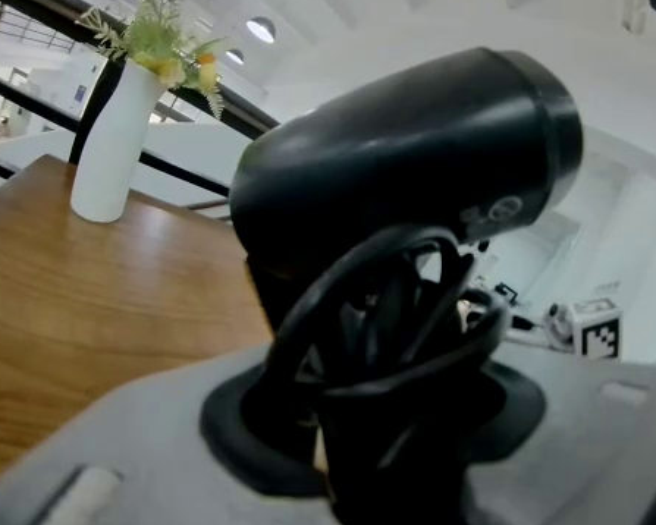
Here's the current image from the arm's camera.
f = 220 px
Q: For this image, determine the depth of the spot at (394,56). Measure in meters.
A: 2.13 metres
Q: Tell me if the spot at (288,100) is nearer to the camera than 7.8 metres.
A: Yes
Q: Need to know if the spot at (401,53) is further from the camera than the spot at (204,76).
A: Yes
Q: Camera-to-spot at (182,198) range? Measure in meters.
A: 1.67 metres
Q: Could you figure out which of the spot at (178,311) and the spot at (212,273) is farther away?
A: The spot at (212,273)
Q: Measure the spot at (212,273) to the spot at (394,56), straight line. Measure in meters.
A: 3.47 metres
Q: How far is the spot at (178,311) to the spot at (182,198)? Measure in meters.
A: 1.81 metres
